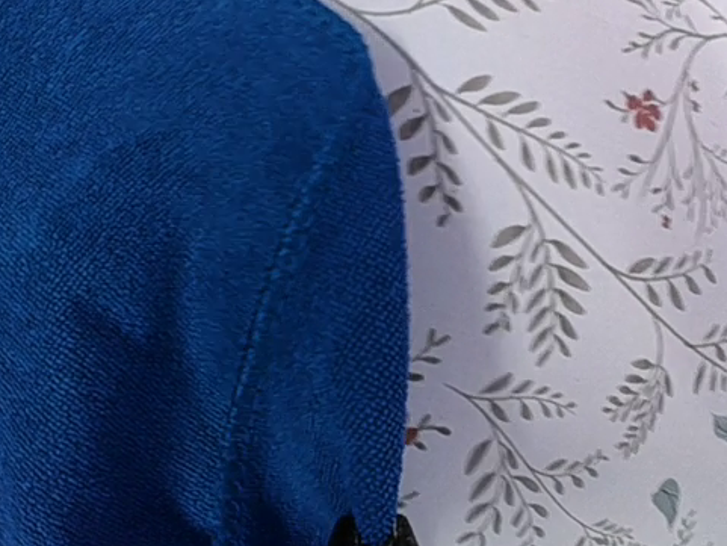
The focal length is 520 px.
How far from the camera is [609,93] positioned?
12.6 cm

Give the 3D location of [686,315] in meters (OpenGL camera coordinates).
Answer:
(0.099, -0.013, -0.136)

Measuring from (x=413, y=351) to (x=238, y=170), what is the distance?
0.06 meters

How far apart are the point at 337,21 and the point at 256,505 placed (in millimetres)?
113

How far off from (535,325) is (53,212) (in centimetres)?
11.9

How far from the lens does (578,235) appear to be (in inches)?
5.00

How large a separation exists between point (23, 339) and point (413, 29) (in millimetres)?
117

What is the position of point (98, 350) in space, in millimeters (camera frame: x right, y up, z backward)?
(-58, -17, -102)

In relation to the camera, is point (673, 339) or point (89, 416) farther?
point (673, 339)

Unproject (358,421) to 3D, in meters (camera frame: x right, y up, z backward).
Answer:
(-0.001, -0.033, -0.111)

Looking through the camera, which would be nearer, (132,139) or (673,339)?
(132,139)

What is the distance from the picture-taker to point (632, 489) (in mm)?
138

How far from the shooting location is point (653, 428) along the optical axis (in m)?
0.14

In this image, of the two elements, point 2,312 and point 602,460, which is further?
point 602,460

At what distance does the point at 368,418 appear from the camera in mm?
111

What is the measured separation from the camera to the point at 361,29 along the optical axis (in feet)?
0.37

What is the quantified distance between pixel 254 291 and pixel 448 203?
0.162ft

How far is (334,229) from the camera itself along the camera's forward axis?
110 millimetres

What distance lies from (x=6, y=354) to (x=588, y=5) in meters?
0.17

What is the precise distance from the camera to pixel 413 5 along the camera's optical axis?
0.12 meters

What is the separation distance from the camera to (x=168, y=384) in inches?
4.21
